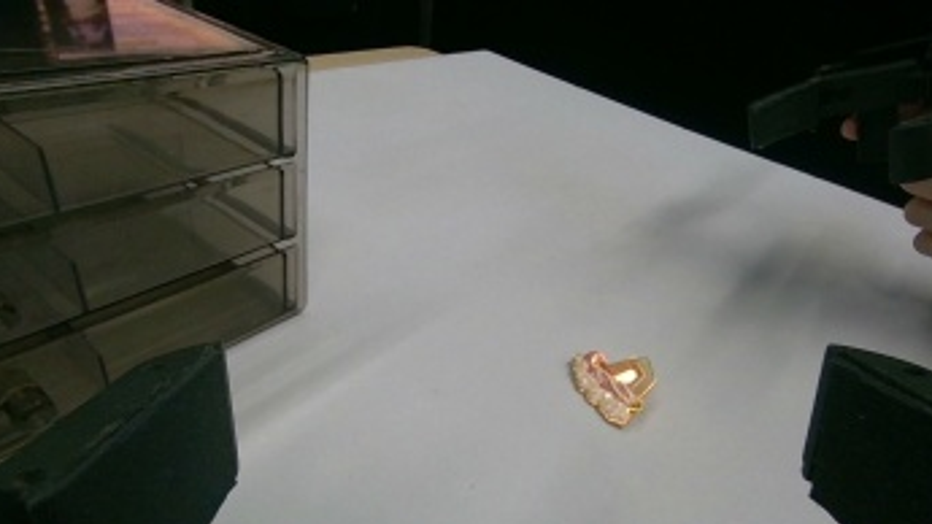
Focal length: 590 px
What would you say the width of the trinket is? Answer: About 2.9cm.
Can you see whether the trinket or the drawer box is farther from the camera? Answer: The trinket sits farther back.
